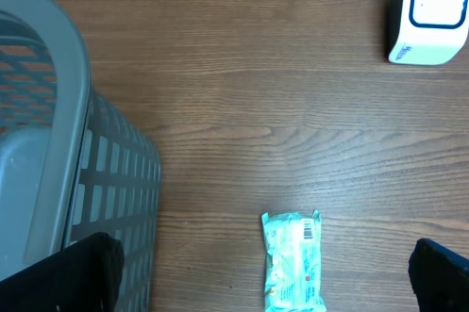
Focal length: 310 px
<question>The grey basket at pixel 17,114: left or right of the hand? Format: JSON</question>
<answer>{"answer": "left"}</answer>
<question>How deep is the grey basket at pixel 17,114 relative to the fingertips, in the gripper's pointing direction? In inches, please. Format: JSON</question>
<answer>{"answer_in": 10.8}</answer>
